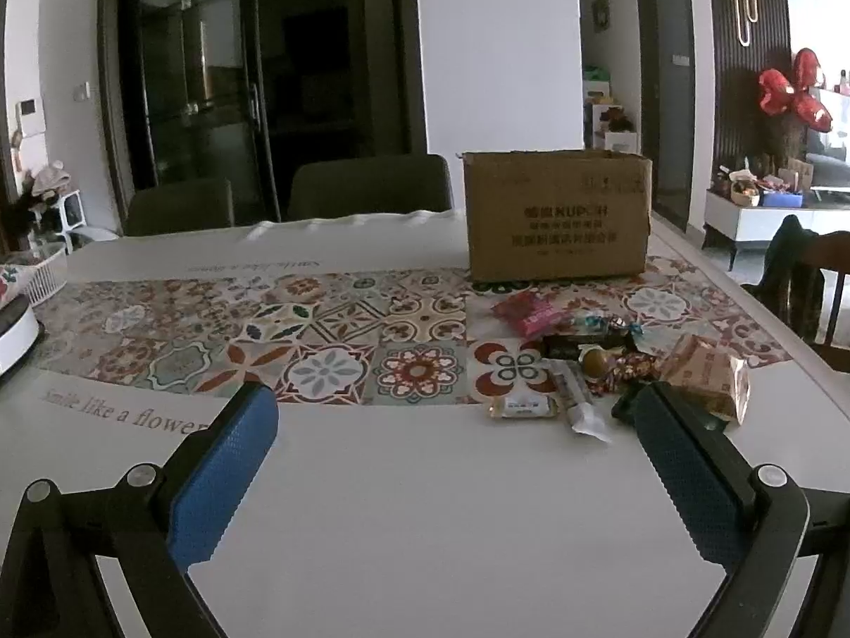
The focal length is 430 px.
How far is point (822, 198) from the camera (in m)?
2.099
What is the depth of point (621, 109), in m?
3.638
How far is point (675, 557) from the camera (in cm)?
18.8
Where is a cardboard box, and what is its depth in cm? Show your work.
Pixel: (556, 216)
Edges: (556, 151), (559, 281)
Size in pixels = √((559 - 556)² + (281 - 151)²) = 130 px
Actual size ≈ 16.0 cm
Distance from the camera = focal length · actual size / size in pixels = 430 · 16.0 / 130 = 52.9 cm
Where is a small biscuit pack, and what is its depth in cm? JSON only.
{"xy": [524, 405], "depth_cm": 33.3}
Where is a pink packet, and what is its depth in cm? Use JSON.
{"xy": [527, 311], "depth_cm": 44.5}
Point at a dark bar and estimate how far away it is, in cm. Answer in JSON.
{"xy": [584, 344], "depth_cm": 39.7}
